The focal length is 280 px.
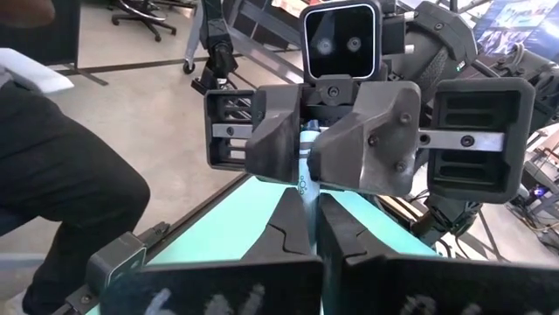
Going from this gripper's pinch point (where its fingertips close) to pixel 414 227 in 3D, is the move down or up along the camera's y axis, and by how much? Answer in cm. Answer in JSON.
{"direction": "down", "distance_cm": 13.2}

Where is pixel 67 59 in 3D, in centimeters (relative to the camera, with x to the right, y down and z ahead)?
(-135.3, -62.7, 175.8)

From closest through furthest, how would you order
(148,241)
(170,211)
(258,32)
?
(148,241) → (170,211) → (258,32)

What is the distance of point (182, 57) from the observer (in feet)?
9.138

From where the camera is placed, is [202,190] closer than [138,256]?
No

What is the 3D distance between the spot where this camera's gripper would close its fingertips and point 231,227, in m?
0.330

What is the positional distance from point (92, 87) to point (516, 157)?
218.7cm

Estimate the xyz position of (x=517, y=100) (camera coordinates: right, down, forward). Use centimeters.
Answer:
(12.6, -3.2, 15.1)

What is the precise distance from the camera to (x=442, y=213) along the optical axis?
0.597 m

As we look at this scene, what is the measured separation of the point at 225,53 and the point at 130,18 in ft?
9.270

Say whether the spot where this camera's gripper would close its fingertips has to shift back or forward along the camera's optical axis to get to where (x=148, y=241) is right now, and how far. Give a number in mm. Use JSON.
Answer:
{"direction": "forward", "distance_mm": 227}

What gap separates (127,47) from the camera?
7.935 ft

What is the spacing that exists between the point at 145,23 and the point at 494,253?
13.593 ft

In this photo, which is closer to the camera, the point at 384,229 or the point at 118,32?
the point at 384,229

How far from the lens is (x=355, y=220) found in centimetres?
8.3

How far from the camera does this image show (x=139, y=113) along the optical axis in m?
1.837

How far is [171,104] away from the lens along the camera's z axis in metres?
2.089

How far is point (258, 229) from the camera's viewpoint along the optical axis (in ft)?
1.433

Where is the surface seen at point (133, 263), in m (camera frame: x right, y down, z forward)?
(-0.149, 0.104, 0.279)

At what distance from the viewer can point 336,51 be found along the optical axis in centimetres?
18.0

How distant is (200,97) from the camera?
237.1cm

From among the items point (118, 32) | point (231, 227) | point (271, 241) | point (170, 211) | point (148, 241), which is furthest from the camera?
point (118, 32)

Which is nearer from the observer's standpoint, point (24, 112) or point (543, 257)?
point (24, 112)

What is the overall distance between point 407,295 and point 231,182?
472 mm

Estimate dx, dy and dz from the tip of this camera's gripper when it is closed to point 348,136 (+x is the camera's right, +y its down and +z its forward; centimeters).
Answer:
(1.6, -2.8, 0.4)

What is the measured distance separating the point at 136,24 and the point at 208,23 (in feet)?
9.157

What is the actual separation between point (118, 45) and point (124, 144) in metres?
1.281
